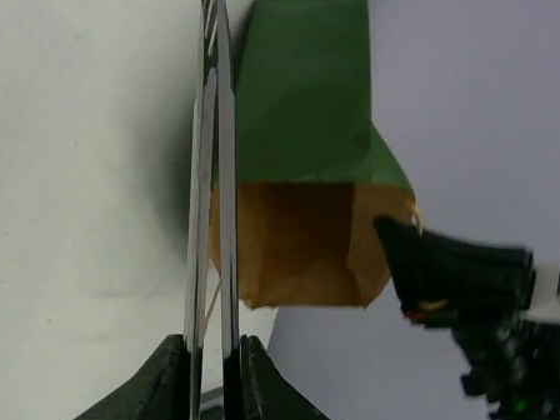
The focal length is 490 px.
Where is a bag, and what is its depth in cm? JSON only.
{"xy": [318, 173], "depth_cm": 36.0}
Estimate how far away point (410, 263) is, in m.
0.416
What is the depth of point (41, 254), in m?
0.339
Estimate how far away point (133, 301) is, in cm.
45.0
